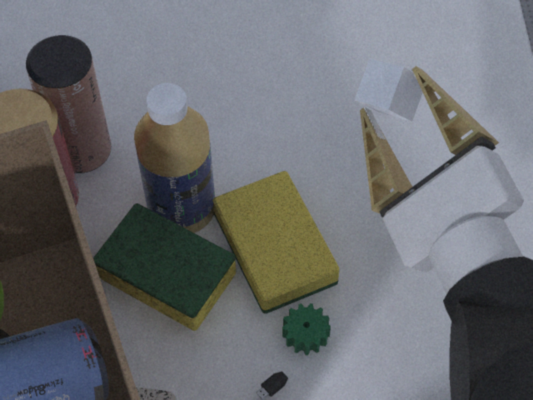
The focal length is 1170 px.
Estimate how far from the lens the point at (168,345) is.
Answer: 952mm
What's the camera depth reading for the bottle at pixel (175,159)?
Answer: 908mm
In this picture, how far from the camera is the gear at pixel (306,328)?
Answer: 941mm
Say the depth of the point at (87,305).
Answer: 967mm
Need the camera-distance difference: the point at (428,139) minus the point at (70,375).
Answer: 237mm
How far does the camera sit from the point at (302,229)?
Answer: 976mm
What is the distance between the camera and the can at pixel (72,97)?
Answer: 941mm
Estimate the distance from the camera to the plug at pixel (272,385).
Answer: 927mm
